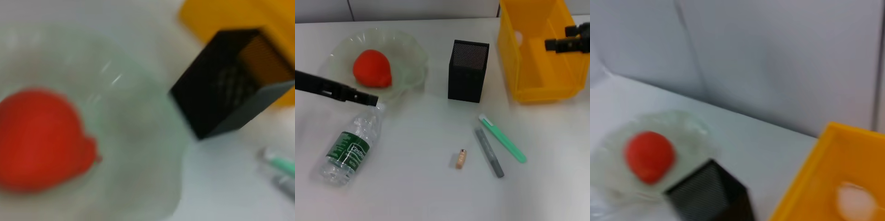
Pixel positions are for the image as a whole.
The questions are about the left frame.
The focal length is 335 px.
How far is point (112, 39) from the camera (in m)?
0.42
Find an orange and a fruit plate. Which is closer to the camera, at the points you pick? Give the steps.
Orange: at (33, 140), depth ≈ 24.0 cm
Fruit plate: at (149, 127), depth ≈ 34.8 cm
Compare the depths: 24.0 < 34.8
Closer: orange
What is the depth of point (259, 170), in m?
0.39
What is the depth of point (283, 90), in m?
0.34
